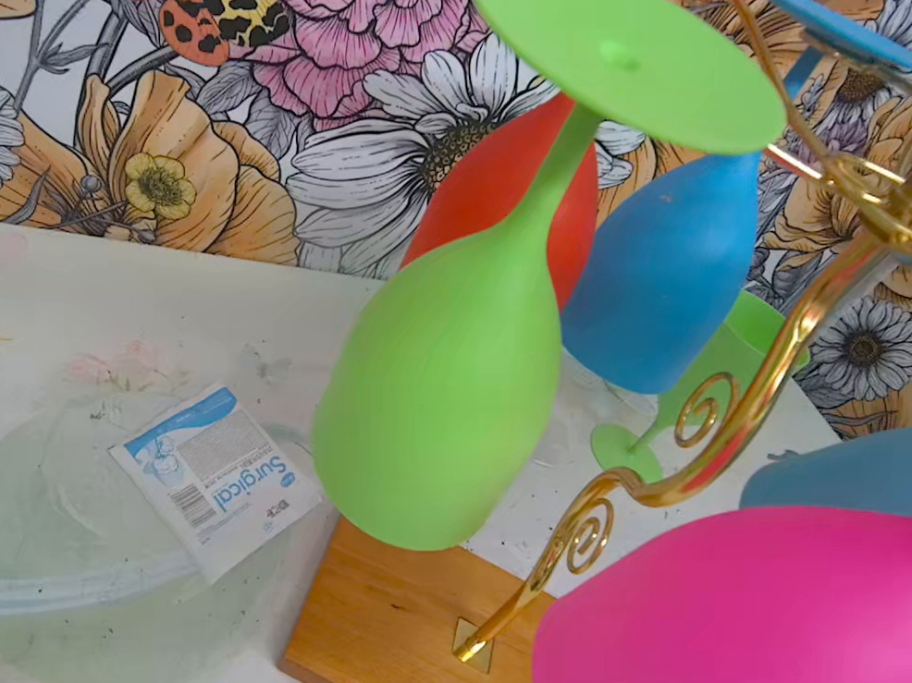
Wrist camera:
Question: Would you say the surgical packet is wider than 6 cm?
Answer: Yes.

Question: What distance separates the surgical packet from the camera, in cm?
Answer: Close to 42.0 cm.

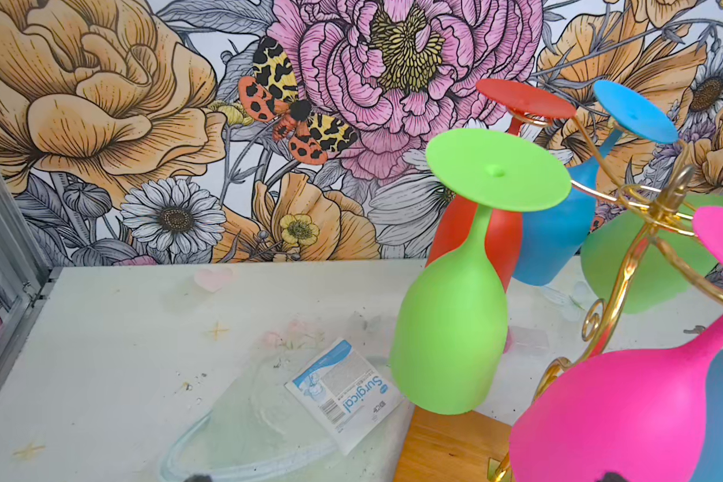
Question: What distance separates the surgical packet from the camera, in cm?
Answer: Close to 46.9 cm.

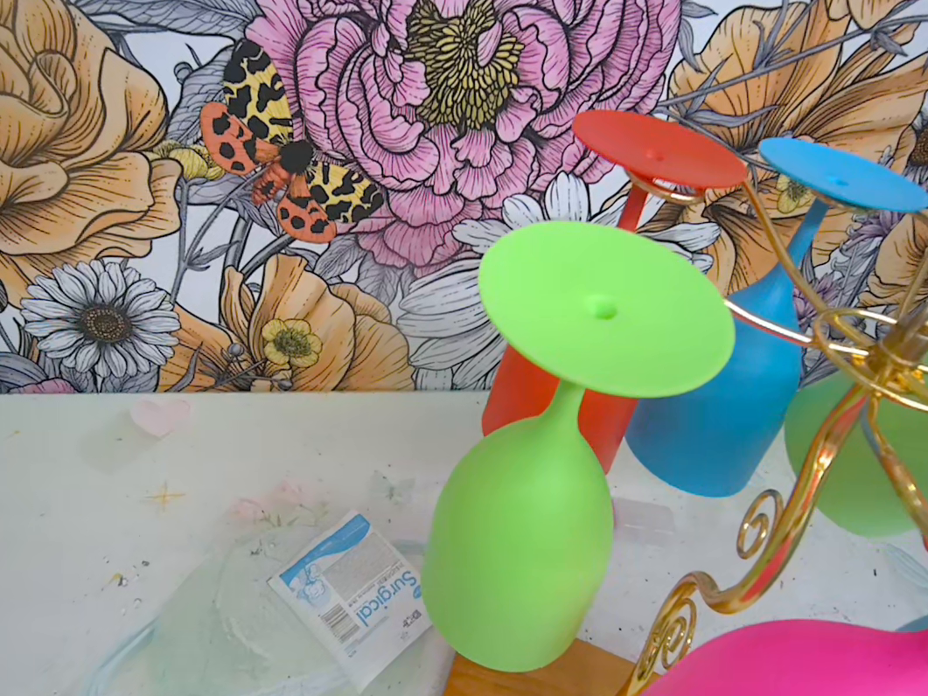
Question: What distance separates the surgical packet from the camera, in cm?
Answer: Close to 46.1 cm.

